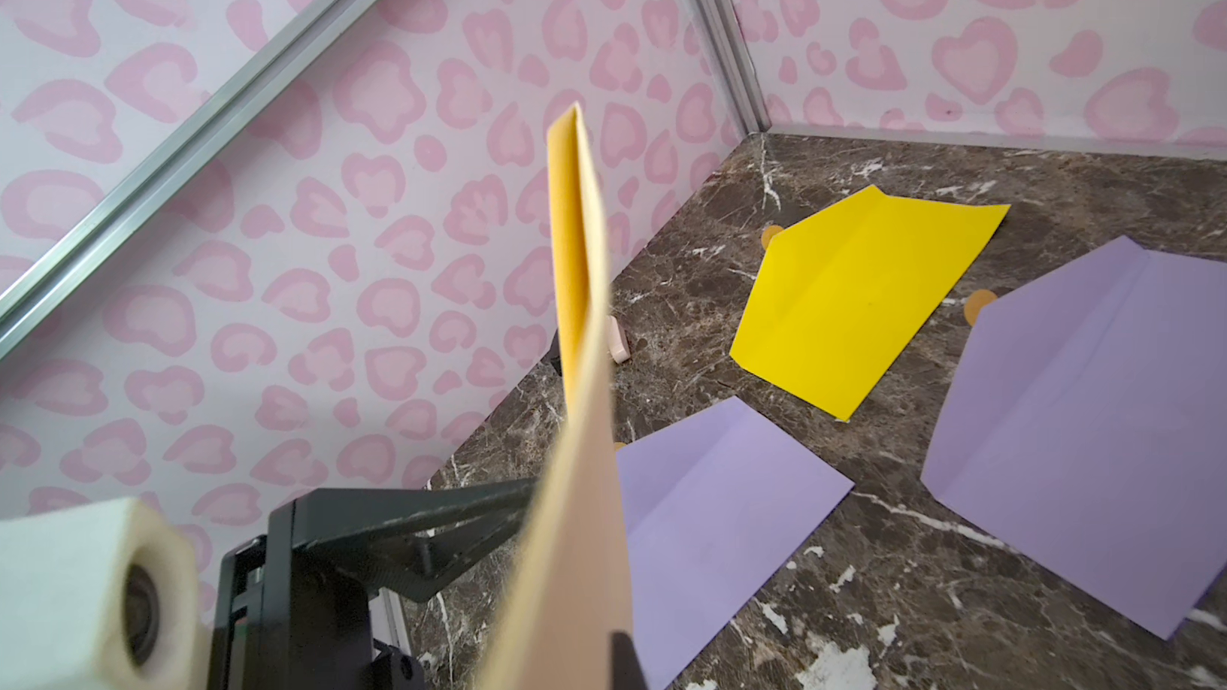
In top-left-origin pixel coordinates, is the y of the purple envelope at (1132, 419) minus the y of the yellow envelope at (867, 265) positive or negative?
positive
If I drag the purple envelope at (1132, 419) straight away from the yellow envelope at (867, 265), which way does it move in the image, right or left?
right
Pulled directly away from the camera, would the yellow envelope at (867, 265) lead the way ahead of the purple envelope at (1132, 419)?
yes
To get the yellow envelope at (867, 265) sharp after focusing on the purple envelope at (1132, 419), would the focus have to move farther out?
yes
Which way, left or right in the camera's view, would the purple envelope at (1132, 419) move if kicked on the side turned toward the yellow envelope at (867, 265)?
right
